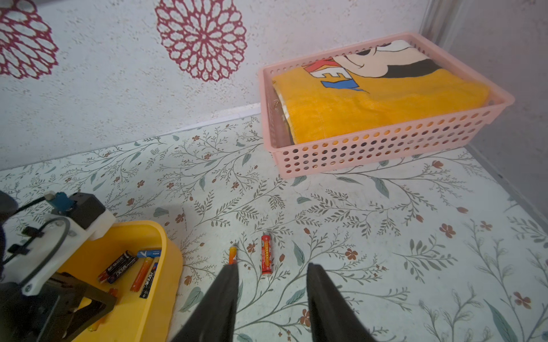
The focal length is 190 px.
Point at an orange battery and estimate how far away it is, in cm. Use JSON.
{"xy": [147, 264], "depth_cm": 28.9}
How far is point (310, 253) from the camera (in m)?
0.265
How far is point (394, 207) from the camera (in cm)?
28.1
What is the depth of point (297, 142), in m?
0.291
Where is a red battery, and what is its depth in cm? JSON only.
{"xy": [265, 240], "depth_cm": 27.4}
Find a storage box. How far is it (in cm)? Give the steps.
Pixel: (448, 131)
Edge pixels: (261, 120), (487, 79)
Apparent span = sqrt((487 - 261)^2 + (120 - 79)^2) = 230 px
Real span: about 33.9 cm
Depth = focal length * real span / apparent span = 190 * 33.9 / 230 = 28.0 cm
